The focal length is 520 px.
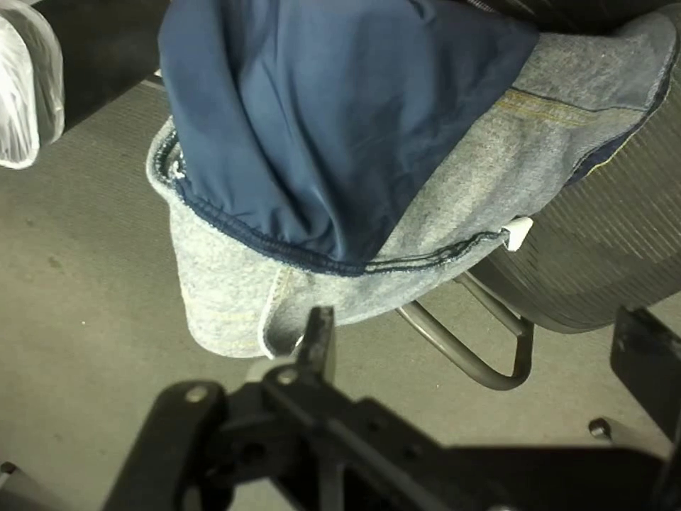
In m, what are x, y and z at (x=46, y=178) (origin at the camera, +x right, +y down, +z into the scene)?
(-0.901, -0.237, 1.659)

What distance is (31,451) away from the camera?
8.845ft

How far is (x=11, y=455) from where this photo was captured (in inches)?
109.51

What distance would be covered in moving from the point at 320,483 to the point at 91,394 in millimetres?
2460

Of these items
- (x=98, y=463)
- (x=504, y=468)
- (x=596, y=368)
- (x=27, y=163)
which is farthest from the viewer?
(x=98, y=463)

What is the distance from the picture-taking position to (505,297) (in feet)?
2.71

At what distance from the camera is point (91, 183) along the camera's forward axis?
161.8 cm

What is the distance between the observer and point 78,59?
0.97 metres

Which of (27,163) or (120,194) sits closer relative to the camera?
(27,163)

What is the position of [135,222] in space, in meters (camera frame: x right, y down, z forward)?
(-0.631, -0.102, 1.654)

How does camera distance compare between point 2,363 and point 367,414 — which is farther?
point 2,363

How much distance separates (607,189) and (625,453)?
77.0 cm

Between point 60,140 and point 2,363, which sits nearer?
point 60,140

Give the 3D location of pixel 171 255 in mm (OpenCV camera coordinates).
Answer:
(-536, 1, 1691)

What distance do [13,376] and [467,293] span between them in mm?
2028

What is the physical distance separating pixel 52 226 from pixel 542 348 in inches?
62.90

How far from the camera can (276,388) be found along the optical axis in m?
0.11

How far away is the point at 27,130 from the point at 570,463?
1040 mm

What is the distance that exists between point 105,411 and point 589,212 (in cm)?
219.8

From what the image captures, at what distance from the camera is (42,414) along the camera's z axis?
8.077ft

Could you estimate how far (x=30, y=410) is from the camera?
8.127 ft

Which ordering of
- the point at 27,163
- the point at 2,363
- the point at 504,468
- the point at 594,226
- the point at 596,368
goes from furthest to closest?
the point at 2,363
the point at 596,368
the point at 27,163
the point at 594,226
the point at 504,468

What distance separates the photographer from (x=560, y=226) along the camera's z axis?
810 mm
